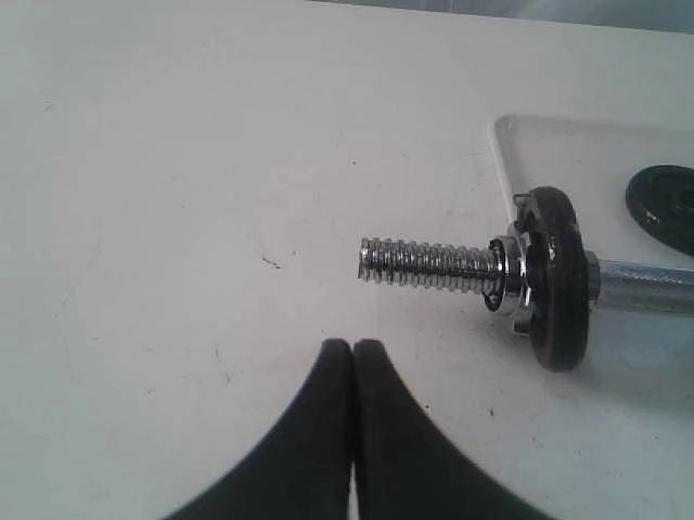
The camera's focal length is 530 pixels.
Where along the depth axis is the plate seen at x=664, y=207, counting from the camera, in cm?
35.9 centimeters

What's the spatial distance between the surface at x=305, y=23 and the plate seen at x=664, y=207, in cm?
41.4 centimeters

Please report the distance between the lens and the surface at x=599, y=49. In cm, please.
60.9 centimeters

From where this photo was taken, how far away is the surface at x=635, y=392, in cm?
26.0 centimeters

